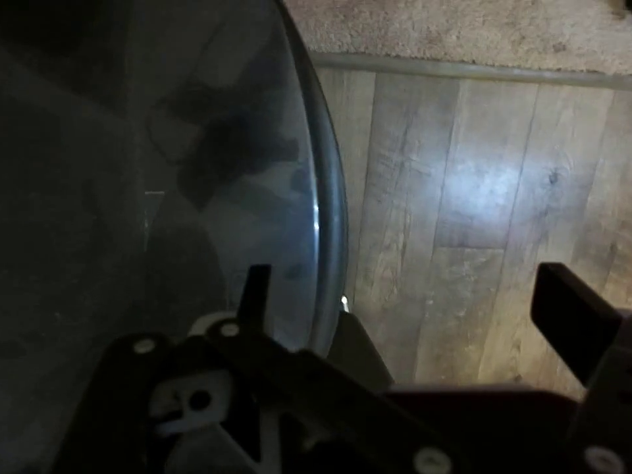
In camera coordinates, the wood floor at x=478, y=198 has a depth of 0.939 meters.
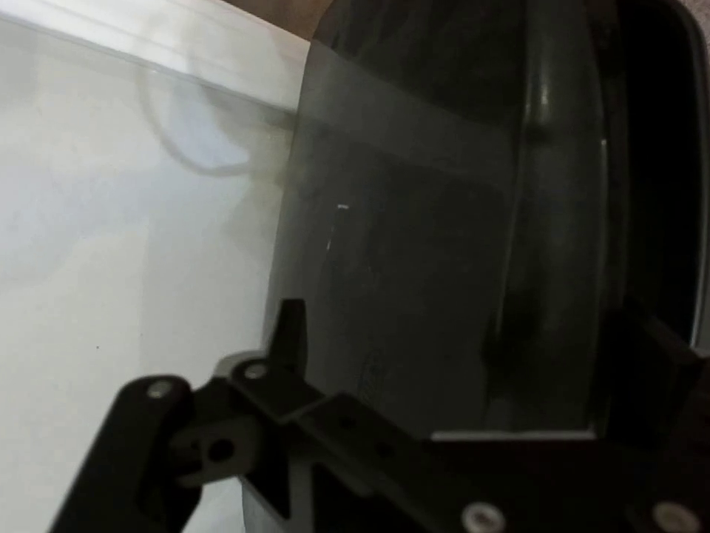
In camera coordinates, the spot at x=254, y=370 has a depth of 0.114 meters.
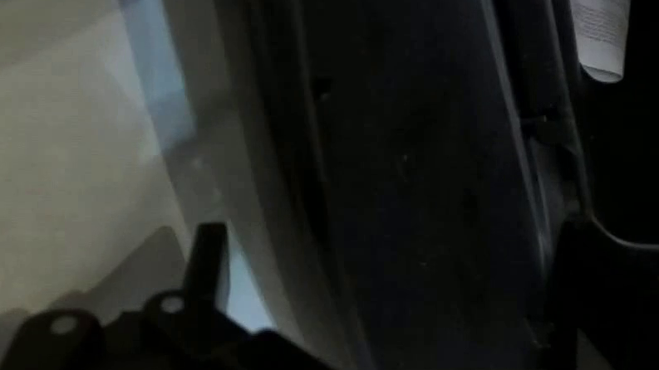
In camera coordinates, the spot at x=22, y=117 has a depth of 0.121 meters.
